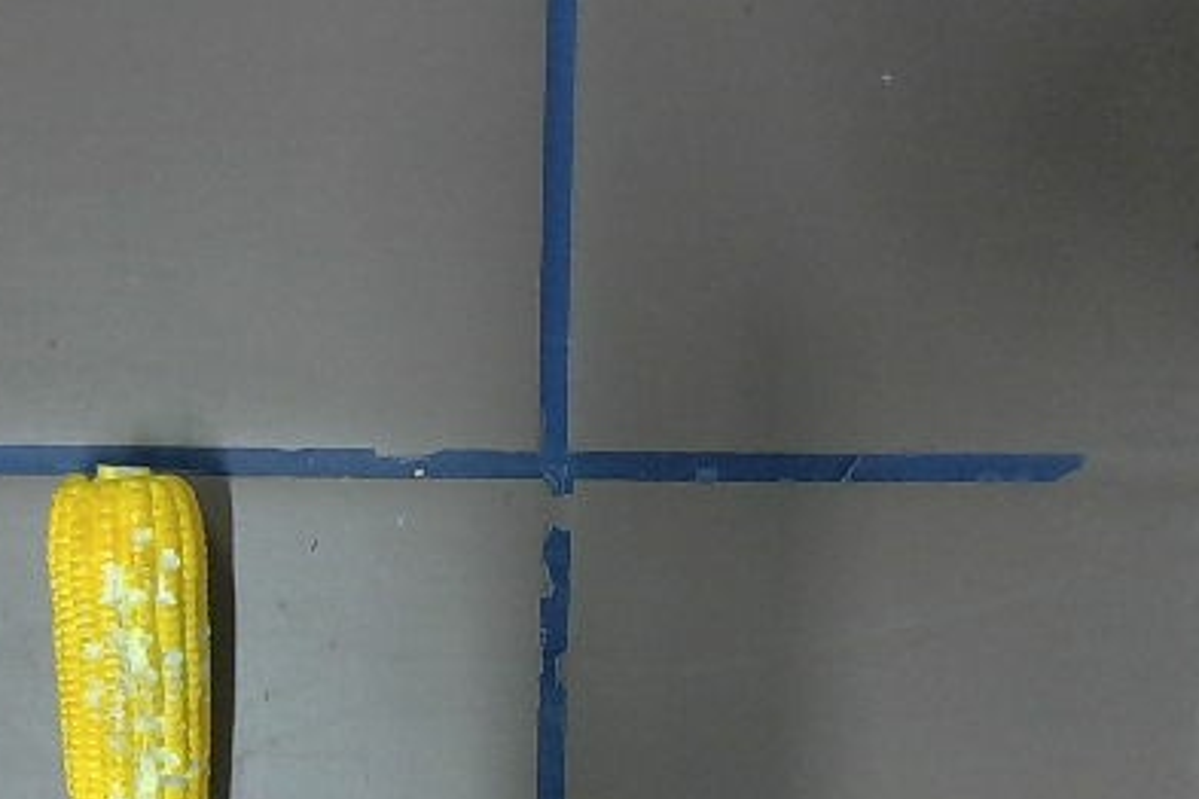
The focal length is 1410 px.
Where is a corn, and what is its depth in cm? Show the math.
Pixel: (126, 529)
Opposite edges: (61, 736), (210, 729)
Apparent size = √((210 − 61)² + (736 − 729)²) = 149 px
Actual size ≈ 4.8 cm
Depth = focal length × actual size / apparent size = 1410 × 4.8 / 149 = 45.4 cm
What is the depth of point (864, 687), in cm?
50.7
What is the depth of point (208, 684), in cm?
47.7
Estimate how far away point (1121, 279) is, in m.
0.48
